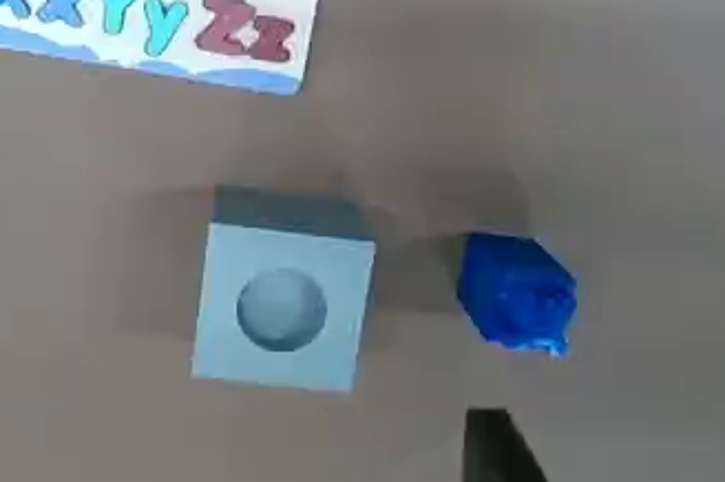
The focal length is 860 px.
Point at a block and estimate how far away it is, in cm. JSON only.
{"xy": [290, 262], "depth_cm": 46.4}
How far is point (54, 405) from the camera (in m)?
0.561
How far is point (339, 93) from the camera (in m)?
0.523
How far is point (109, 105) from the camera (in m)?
0.521
